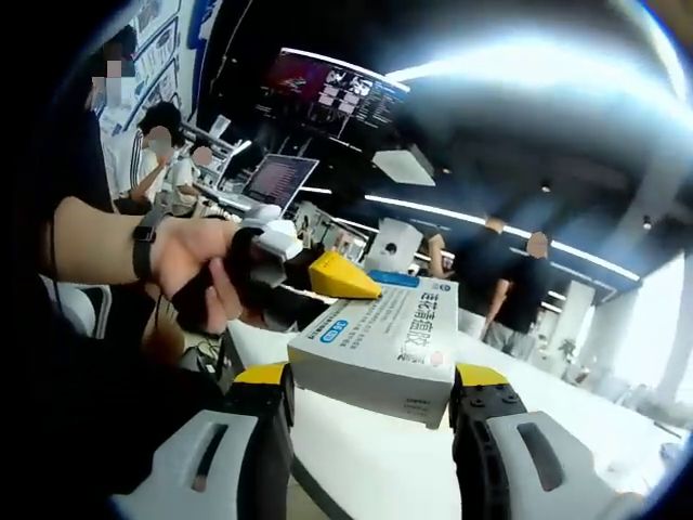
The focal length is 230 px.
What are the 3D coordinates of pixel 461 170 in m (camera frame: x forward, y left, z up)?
(3.067, -1.395, 1.418)

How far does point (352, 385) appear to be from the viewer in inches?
3.78

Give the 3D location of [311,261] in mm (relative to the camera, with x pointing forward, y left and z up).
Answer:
(158, 41, 2)

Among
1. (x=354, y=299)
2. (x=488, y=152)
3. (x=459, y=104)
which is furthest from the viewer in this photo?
(x=488, y=152)

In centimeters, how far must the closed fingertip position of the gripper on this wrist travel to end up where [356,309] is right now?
3.6

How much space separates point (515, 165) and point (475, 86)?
4.078 feet

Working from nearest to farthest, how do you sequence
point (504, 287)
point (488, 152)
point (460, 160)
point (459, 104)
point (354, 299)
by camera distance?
point (354, 299) < point (504, 287) < point (459, 104) < point (488, 152) < point (460, 160)

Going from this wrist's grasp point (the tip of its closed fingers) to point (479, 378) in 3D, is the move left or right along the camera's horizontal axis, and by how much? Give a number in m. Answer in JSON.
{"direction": "right", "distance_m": 0.037}

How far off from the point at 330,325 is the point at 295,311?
0.076 metres

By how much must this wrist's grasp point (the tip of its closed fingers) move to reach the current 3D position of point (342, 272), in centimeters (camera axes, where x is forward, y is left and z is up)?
(2.7, 2.9, 5.0)

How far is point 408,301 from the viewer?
150 mm

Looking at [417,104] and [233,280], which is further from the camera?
[417,104]

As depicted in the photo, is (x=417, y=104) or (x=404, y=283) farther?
(x=417, y=104)

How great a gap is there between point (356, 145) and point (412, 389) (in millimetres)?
900

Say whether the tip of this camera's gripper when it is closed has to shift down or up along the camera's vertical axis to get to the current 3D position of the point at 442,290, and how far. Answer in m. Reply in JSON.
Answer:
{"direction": "up", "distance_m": 0.035}

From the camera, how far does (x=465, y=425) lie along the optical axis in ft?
0.203

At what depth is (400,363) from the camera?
0.095 metres

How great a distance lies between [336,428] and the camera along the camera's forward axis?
0.161 metres

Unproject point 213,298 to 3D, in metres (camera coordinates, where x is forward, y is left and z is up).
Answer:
(0.155, 0.128, -0.028)

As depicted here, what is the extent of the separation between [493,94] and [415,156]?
1537 mm

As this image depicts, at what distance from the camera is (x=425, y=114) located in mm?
2322

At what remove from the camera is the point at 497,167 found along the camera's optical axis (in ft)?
8.443

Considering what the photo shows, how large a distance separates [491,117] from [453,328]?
2.692 meters

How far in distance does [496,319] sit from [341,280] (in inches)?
67.71

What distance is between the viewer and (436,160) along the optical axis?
10.312 feet

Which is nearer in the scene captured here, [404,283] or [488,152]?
[404,283]

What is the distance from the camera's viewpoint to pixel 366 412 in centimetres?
20.3
